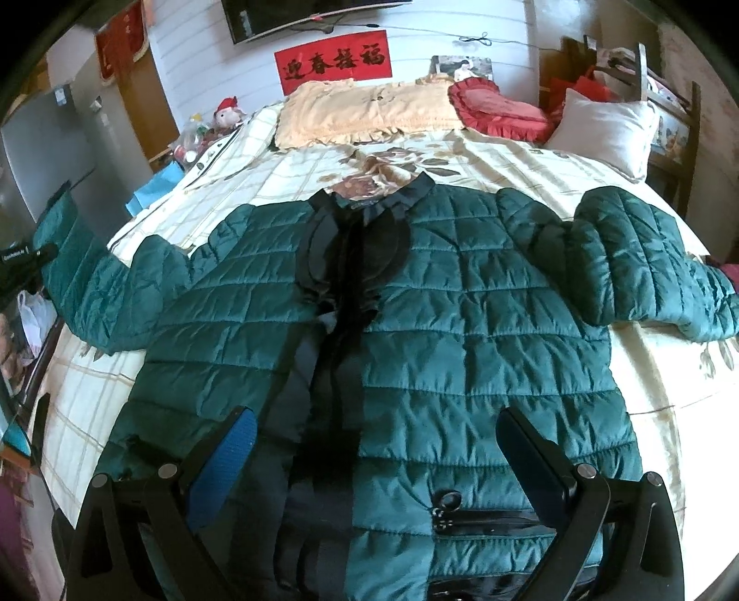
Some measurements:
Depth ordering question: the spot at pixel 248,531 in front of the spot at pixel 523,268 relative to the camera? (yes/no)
Yes
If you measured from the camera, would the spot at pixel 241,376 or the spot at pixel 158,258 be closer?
spot at pixel 241,376
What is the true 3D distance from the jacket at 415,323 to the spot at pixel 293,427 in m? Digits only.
0.114
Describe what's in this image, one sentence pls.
A dark green quilted jacket with black trim lies spread out on a bed with a patterned cream cover, with two black gripper jaws in the foreground and pillows and a red sign with Chinese characters at the far end.
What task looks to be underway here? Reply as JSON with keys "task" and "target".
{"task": "handling or folding a garment laid out on a bed", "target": "dark green quilted jacket"}
